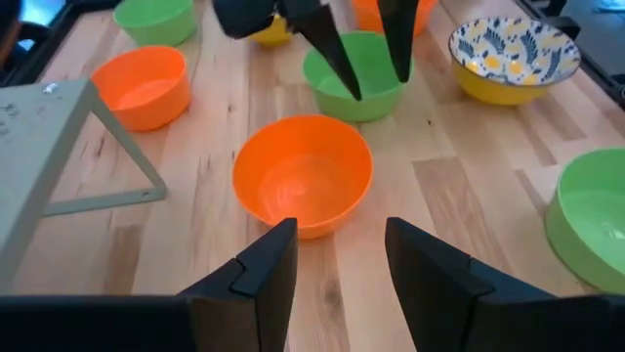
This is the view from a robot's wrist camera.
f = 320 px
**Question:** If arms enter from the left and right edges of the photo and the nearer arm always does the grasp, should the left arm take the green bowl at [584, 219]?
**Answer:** No.

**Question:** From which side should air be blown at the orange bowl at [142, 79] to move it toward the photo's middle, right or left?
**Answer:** Left.

